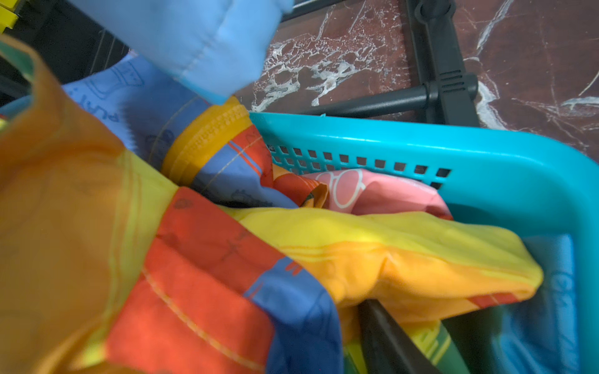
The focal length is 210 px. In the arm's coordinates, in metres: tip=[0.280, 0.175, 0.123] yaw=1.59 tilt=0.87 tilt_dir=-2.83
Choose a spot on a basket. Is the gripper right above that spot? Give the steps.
Basket: pixel (514, 181)
Going straight down, the gripper lands at: (333, 286)
Gap right in the image ≈ 0.099 m
Gap up in the image ≈ 0.050 m
Image right, in the arm's axes = (cos(yaw), sin(yaw)) = (cos(1.59), sin(1.59)) = (-0.019, 1.000)
Image up, in the arm's axes = (-sin(yaw), cos(yaw)) = (-1.000, -0.019)
Move = gap right · image right + gap up · image up = 0.099 · (-0.019, 1.000) + 0.050 · (-1.000, -0.019) = (-0.052, 0.098) m
Target = tip + move = (0.280, 0.175) + (-0.052, 0.098) = (0.228, 0.273) m
Distance to move = √((-0.052)² + 0.098²) = 0.111 m
Lined up (within 0.02 m)? 0.111 ≥ 0.02, so no
